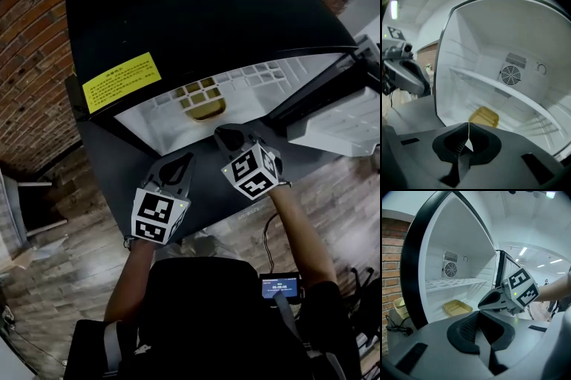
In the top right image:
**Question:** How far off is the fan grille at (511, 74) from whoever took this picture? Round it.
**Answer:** About 22 centimetres.

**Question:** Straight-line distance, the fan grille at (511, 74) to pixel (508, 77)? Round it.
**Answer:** The distance is about 2 centimetres.

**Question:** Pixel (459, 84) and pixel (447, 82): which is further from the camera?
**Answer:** Pixel (459, 84) sits farther back.

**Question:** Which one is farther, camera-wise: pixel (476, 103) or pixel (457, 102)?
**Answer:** Pixel (476, 103) is more distant.

